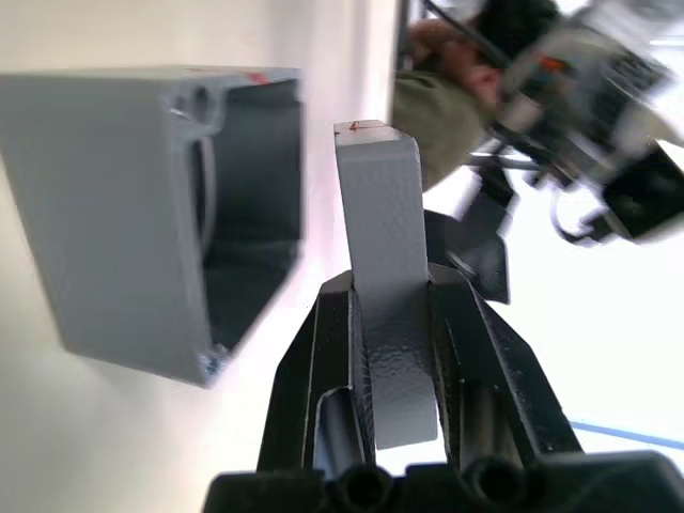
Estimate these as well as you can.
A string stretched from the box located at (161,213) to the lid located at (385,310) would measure 5 centimeters.
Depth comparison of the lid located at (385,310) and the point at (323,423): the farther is the lid located at (385,310).
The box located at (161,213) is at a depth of 9 centimeters.
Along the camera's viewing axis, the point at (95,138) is 9 centimeters out.
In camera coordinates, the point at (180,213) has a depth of 9 centimeters.
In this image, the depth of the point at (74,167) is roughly 9 centimeters.
